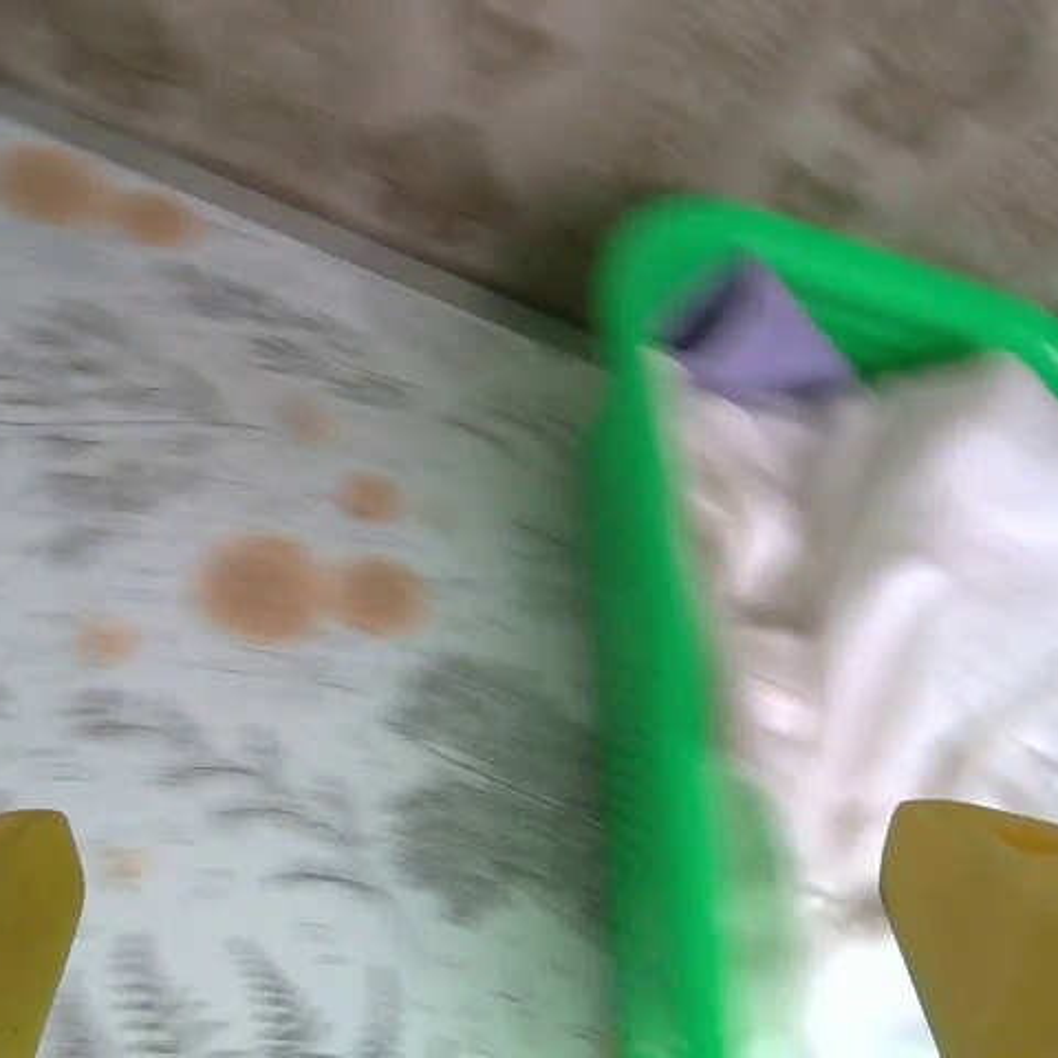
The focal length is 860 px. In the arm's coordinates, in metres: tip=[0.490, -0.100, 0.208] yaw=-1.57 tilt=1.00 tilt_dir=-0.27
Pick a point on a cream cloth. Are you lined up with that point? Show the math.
Cream cloth: at (931, 556)
Where the gripper would land if lowered vertically: (229, 937)
Error right in the picture ~ 0.191 m
Error up in the picture ~ 0.106 m
Picture right, in the arm's axes = (cos(yaw), sin(yaw)) = (cos(-1.57), sin(-1.57)) = (0.001, -1.000)
Picture up, in the arm's axes = (-sin(yaw), cos(yaw)) = (1.000, 0.001)
Move = error right * picture right + error up * picture up = 0.191 * (0.001, -1.000) + 0.106 * (1.000, 0.001) = (0.106, -0.191) m
Target = tip + move = (0.490, -0.100) + (0.106, -0.191) = (0.596, -0.291) m
Distance to move = sqrt(0.106**2 + (-0.191)**2) = 0.218 m
Lined up (within 0.02 m)? 0.218 >= 0.02, so no
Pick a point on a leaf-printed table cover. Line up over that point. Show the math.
Leaf-printed table cover: at (338, 832)
Where the gripper would land if lowered vertically: (229, 937)
Error right in the picture ~ 0.030 m
Error up in the picture ~ 0.031 m
Picture right, in the arm's axes = (cos(yaw), sin(yaw)) = (cos(-1.57), sin(-1.57)) = (0.001, -1.000)
Picture up, in the arm's axes = (-sin(yaw), cos(yaw)) = (1.000, 0.001)
Move = error right * picture right + error up * picture up = 0.030 * (0.001, -1.000) + 0.031 * (1.000, 0.001) = (0.031, -0.030) m
Target = tip + move = (0.490, -0.100) + (0.031, -0.030) = (0.521, -0.130) m
Distance to move = sqrt(0.031**2 + (-0.030)**2) = 0.043 m
Lined up to begin with (within 0.02 m)? 0.043 >= 0.02, so no
